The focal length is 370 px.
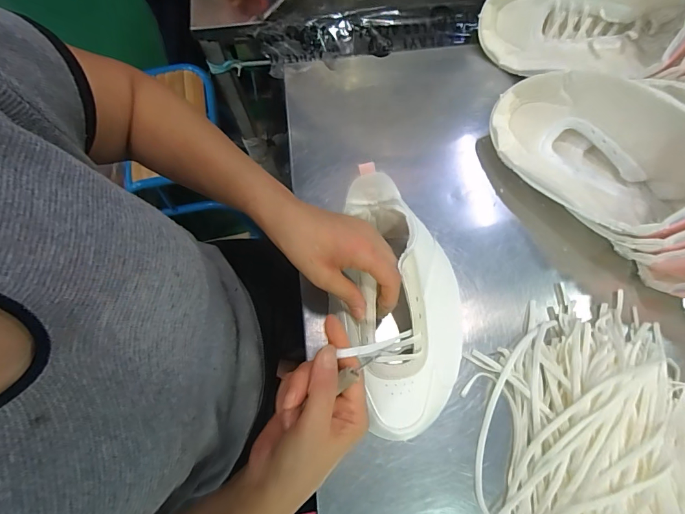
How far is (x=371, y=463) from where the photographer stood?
0.376 m

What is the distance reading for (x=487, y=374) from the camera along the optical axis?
0.389m

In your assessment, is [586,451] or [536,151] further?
[536,151]

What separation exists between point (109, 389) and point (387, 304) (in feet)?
0.738

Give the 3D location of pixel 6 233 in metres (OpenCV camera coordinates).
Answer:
(-0.176, -0.012, 0.195)

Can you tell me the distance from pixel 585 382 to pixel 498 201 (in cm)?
21.8

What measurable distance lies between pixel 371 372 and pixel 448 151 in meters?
0.293

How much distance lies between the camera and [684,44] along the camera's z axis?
1.343 ft

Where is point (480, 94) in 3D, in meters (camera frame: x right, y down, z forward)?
(0.182, -0.214, 0.493)

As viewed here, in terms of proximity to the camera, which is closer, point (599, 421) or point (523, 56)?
point (599, 421)

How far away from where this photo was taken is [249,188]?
1.101 ft

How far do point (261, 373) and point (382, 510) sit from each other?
0.206 m

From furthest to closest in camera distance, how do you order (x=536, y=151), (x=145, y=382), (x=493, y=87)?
(x=493, y=87), (x=536, y=151), (x=145, y=382)

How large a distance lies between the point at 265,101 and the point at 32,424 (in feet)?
4.653

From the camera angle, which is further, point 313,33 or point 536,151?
point 313,33

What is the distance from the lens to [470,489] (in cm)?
36.1

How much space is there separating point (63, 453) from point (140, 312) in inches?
3.24

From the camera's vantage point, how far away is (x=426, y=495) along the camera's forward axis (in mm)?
361

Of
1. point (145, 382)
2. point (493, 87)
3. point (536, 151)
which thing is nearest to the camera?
point (145, 382)

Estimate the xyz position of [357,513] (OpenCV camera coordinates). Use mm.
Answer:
(14, 248, 360)

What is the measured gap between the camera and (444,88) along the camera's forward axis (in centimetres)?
50.3

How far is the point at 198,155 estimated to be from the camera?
13.74 inches

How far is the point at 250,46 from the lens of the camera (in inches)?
22.68
